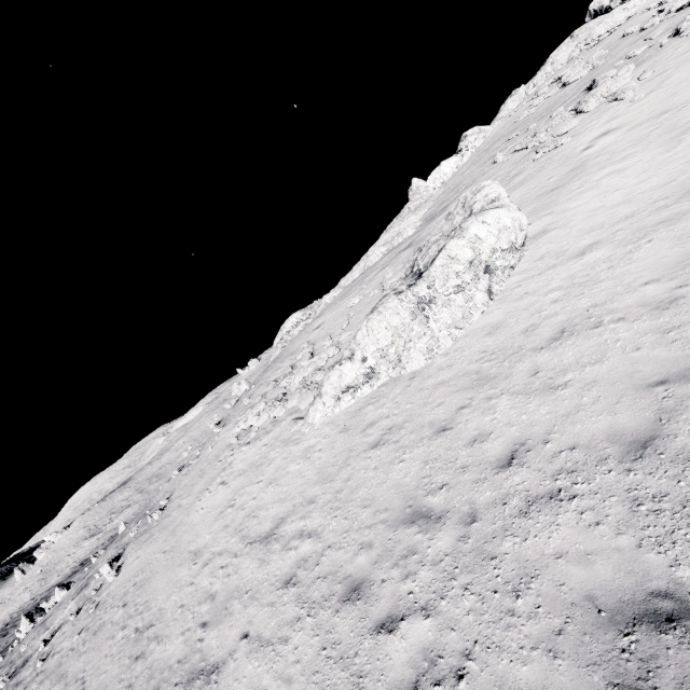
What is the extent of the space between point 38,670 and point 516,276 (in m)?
24.2

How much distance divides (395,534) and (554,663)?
3.52 metres

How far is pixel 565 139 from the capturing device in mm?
18938

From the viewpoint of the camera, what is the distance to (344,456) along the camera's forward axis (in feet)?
36.2

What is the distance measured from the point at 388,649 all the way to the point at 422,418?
5.45 meters

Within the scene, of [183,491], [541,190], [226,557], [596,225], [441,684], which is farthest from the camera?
[183,491]

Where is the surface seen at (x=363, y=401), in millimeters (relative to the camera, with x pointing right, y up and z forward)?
(706, -2117, 12906)

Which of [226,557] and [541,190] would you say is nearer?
[226,557]

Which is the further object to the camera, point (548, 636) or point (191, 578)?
point (191, 578)

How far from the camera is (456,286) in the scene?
40.5 ft

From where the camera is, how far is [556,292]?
35.3 ft

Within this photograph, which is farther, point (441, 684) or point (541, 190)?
point (541, 190)

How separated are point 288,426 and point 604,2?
280 ft

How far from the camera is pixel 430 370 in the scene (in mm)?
11734

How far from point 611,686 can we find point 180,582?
1206cm

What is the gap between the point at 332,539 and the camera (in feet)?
27.8

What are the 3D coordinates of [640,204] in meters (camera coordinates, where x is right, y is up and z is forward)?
(9.91, 4.71, 11.55)

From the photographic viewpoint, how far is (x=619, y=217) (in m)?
11.7

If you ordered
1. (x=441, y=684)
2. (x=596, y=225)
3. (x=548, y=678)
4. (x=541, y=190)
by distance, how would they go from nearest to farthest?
(x=548, y=678)
(x=441, y=684)
(x=596, y=225)
(x=541, y=190)

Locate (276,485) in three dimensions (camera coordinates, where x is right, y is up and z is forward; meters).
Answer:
(-2.45, -5.04, 12.35)

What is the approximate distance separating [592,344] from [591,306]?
1683mm

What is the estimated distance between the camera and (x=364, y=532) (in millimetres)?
8000

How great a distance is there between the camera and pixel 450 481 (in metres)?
7.62
